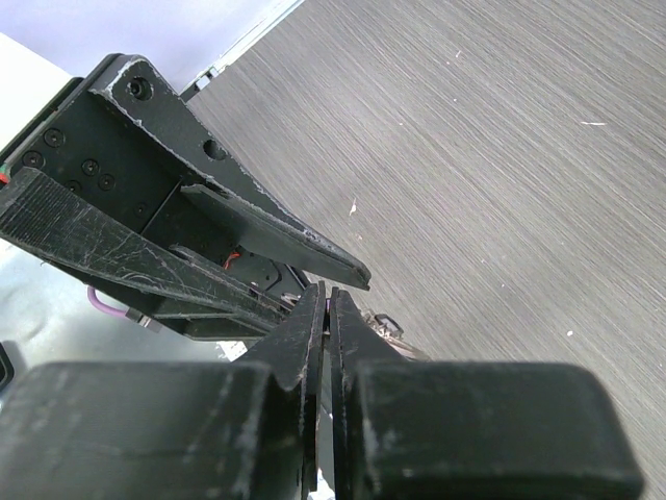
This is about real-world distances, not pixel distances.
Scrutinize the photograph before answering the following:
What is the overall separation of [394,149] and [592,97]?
0.763 feet

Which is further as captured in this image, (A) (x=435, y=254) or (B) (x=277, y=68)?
(B) (x=277, y=68)

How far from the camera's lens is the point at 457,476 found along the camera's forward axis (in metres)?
0.03

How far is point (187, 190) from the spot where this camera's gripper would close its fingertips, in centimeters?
7.3

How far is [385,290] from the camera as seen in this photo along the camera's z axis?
479 mm

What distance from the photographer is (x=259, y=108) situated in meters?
0.59

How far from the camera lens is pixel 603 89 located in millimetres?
465

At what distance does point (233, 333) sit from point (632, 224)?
1.447 feet

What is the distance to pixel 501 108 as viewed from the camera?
49.3 cm

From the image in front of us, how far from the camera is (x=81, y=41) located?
0.55 metres

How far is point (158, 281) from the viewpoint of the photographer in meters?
0.14

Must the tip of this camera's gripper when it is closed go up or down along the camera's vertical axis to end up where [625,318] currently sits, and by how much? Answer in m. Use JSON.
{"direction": "down", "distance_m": 0.051}

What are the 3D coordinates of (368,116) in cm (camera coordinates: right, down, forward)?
(4.5, -17.6, 53.9)

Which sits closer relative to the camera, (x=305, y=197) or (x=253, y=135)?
(x=305, y=197)

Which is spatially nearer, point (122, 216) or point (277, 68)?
point (122, 216)

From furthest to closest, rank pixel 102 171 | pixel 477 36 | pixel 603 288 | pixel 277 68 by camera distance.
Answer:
pixel 277 68 > pixel 477 36 > pixel 603 288 > pixel 102 171

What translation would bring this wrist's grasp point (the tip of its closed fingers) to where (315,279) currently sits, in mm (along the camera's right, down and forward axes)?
(-20, 19, 357)

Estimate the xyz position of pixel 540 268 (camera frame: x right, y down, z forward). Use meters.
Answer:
(0.223, 0.020, 0.439)

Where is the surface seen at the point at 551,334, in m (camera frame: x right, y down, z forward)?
(0.226, 0.089, 0.422)

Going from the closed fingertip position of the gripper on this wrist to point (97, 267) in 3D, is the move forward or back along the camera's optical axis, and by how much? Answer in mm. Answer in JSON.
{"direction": "back", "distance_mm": 22}

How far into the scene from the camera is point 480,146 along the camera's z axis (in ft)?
1.60

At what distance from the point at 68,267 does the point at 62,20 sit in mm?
563

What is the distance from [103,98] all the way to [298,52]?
20.45 inches

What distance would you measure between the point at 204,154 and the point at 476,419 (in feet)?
0.47

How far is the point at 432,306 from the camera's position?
0.46 metres

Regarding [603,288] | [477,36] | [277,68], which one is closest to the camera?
[603,288]

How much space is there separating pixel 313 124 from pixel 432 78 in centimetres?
16.7
